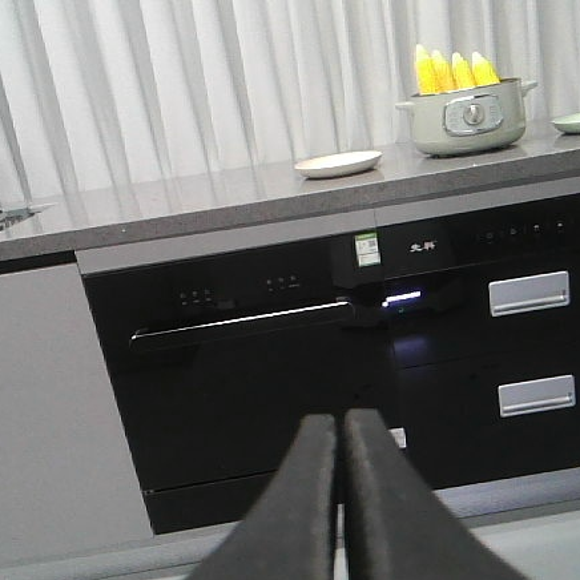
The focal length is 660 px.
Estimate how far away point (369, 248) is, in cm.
132.3
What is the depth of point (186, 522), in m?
1.50
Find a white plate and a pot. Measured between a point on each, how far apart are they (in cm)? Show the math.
White plate: at (342, 166), depth ≈ 138.0 cm
Pot: at (478, 119), depth ≈ 134.3 cm
Gap in the image plane ≈ 28.9 cm
Depth gap = 138.0 - 134.3 = 3.7 cm
Straight-line distance = sqrt(gap in the image plane^2 + depth gap^2) = sqrt(28.9^2 + 3.7^2) = 29.1 cm
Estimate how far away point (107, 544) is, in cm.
150.4
